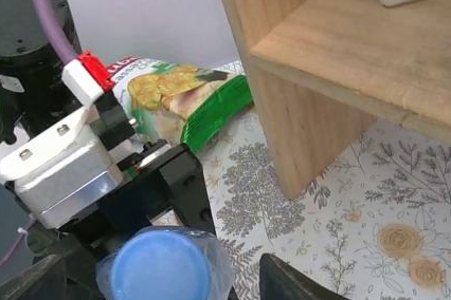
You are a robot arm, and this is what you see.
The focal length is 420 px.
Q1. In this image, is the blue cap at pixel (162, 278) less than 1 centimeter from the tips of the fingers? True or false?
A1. false

